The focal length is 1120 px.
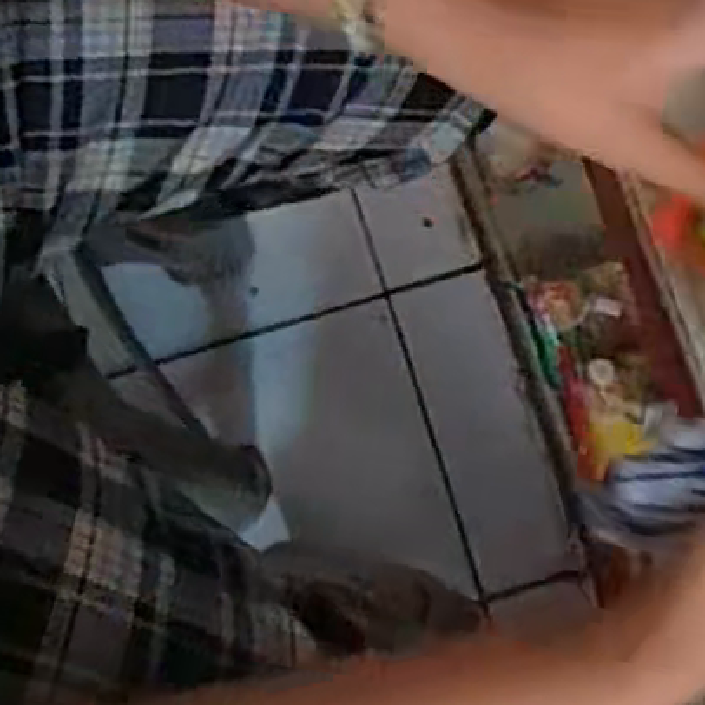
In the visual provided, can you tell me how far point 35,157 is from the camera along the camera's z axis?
0.534 m

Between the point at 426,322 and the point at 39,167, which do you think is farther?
the point at 426,322

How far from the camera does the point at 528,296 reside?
100.3cm

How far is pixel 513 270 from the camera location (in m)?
1.034

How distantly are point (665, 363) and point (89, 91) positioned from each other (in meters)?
0.577

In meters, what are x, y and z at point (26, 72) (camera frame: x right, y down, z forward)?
(-0.154, -0.133, 0.522)

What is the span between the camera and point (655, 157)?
39.1 centimetres

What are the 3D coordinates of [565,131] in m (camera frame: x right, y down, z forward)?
(0.077, -0.080, 0.396)

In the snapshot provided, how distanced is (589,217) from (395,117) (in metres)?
0.478

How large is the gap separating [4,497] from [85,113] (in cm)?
18.4

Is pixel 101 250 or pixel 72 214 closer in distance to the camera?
pixel 72 214

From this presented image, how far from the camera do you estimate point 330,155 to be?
2.075 feet

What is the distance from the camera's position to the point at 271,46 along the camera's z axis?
1.822 ft

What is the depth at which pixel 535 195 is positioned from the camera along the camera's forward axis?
1056mm

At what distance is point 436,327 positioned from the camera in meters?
1.331

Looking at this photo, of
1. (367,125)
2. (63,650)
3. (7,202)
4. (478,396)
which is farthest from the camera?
(478,396)

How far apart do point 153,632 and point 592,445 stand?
546mm

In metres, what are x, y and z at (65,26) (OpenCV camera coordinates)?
(-0.136, -0.155, 0.523)

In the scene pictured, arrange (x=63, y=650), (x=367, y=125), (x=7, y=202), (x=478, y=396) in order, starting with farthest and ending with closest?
(x=478, y=396), (x=367, y=125), (x=7, y=202), (x=63, y=650)

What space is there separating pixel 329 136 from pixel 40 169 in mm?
159

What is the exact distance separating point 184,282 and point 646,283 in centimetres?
42.4

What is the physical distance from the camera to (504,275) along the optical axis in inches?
40.85
